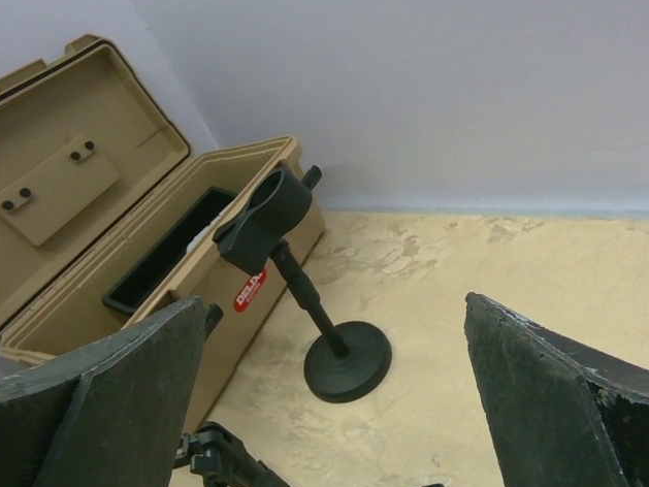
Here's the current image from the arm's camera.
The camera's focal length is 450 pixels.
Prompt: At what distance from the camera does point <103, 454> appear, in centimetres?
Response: About 8.5 cm.

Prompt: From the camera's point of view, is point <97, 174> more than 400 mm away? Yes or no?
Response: Yes.

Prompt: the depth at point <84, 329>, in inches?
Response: Somewhere near 24.9 in.

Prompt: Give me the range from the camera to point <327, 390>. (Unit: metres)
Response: 0.503 m or so.

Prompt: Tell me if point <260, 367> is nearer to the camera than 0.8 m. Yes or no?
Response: Yes.

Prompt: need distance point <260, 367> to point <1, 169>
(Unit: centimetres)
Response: Approximately 44.4 cm.

